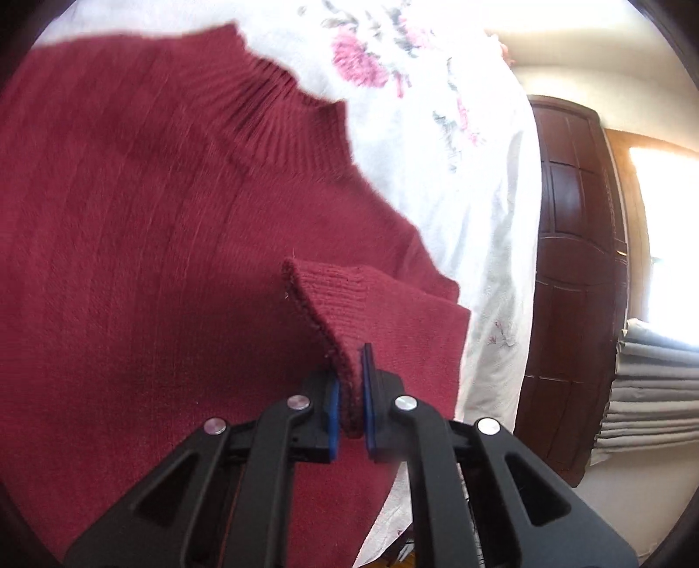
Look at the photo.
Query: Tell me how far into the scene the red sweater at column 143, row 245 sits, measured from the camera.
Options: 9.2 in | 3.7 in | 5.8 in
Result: 3.7 in
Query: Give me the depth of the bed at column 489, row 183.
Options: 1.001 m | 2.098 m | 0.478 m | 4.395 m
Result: 0.478 m
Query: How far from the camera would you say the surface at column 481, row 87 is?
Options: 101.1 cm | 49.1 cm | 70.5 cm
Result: 49.1 cm
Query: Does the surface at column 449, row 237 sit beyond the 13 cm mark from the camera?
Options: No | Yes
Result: Yes
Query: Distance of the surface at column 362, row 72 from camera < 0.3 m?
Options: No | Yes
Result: Yes
